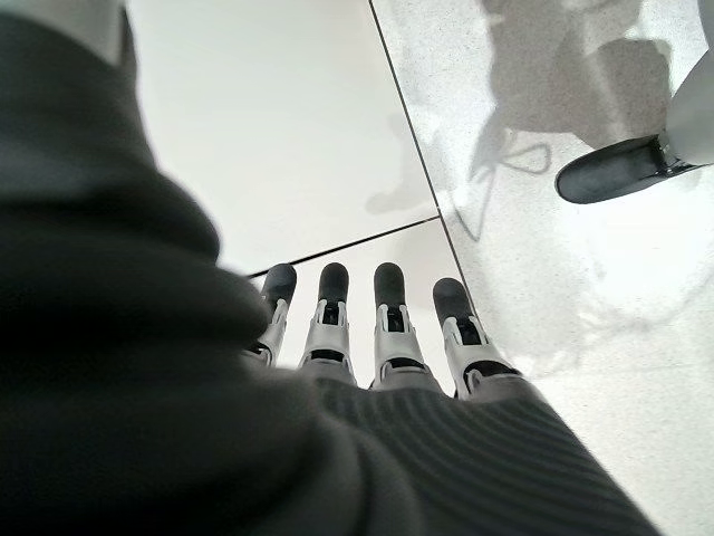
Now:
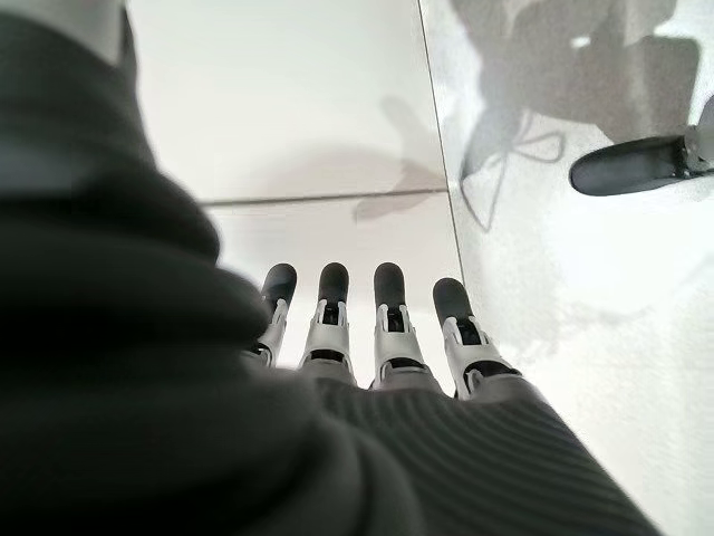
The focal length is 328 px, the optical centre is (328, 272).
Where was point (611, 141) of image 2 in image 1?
[591, 147]
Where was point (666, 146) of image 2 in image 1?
[644, 147]
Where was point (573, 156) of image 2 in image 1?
[559, 166]
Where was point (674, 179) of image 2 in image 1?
[658, 177]
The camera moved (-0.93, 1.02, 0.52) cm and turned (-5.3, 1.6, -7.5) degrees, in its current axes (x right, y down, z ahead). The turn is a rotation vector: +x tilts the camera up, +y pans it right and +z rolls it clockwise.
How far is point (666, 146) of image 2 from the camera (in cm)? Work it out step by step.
Match in image 1: (644, 147)
Lens distortion: too large to triangulate
Depth ≈ 34.1 cm
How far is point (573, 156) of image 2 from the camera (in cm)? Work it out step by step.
Match in image 1: (559, 166)
Lens distortion: small
With the camera's turn undone = (559, 166) rotated by (5.3, -1.6, 7.5) degrees = (566, 165)
Parallax in y = 165 - 156 = 9 px, too small to triangulate
Depth ≈ 39.9 cm
